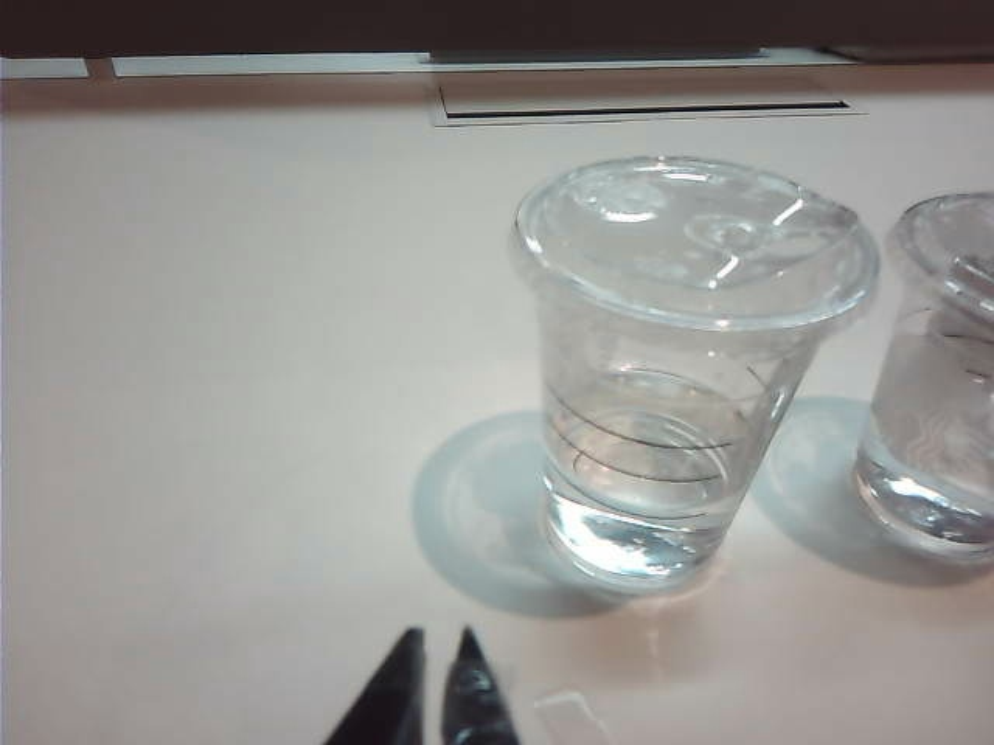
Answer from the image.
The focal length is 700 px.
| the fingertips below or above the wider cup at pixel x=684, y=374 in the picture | Below |
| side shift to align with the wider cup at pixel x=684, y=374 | Right by 52 mm |
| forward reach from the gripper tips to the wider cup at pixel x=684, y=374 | 90 mm |
